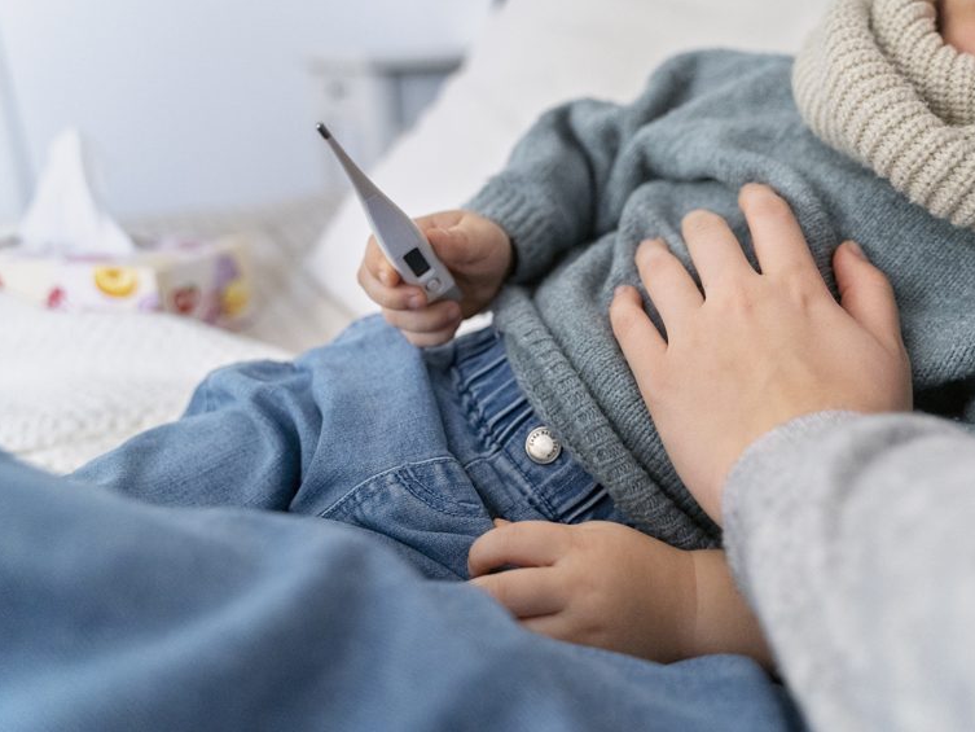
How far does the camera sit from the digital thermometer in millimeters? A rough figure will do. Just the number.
752
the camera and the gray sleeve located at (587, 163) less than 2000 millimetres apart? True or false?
true
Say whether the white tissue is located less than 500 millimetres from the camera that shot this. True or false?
false
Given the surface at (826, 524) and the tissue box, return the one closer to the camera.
surface at (826, 524)
